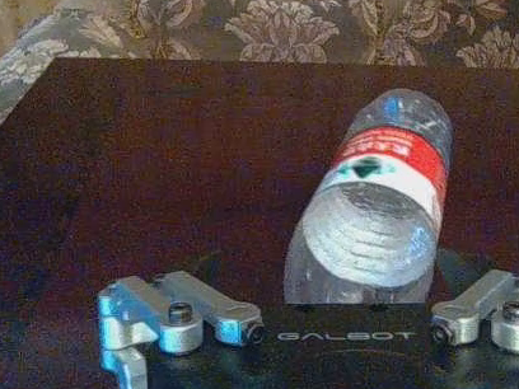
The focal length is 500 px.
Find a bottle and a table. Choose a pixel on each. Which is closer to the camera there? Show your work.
Bottle: at (373, 202), depth ~ 23.1 cm
Table: at (87, 177), depth ~ 32.2 cm
Comparison: 23.1 < 32.2
Closer to the camera: bottle
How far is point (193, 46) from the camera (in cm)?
133.5
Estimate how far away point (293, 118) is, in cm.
40.5
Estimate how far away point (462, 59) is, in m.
1.44
